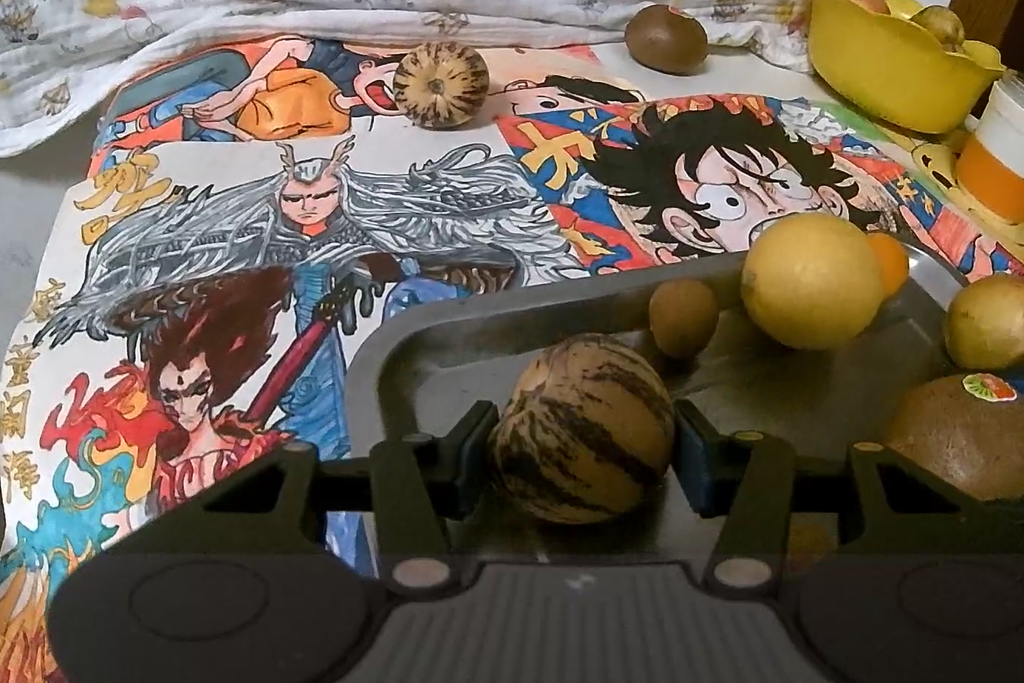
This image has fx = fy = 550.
### If y coordinates were measured upward from the bottom edge of the photo, which of the cup or the striped round fruit at x=585, y=426 would have the larger y?
the cup

### If you set aside whichever of the striped round fruit at x=585, y=426 and the cup is farther from the camera, is the striped round fruit at x=585, y=426 what remains?
yes

### To avoid crossing, the arm entering from the image's right edge should take which object, the striped round fruit at x=585, y=426 or the cup?
the cup

### To move the yellow bowl at x=888, y=72 toward the frame edge it is already nearest, should the wrist yaw right or left?
left

### Suppose the image is rotated 180 degrees. Which of the cup or the striped round fruit at x=585, y=426 would end up nearer the top edge?
the striped round fruit

### If you ran a tape measure from the lens to each object, which of the striped round fruit at x=585, y=426 or the cup would give the smaller reading?
the striped round fruit

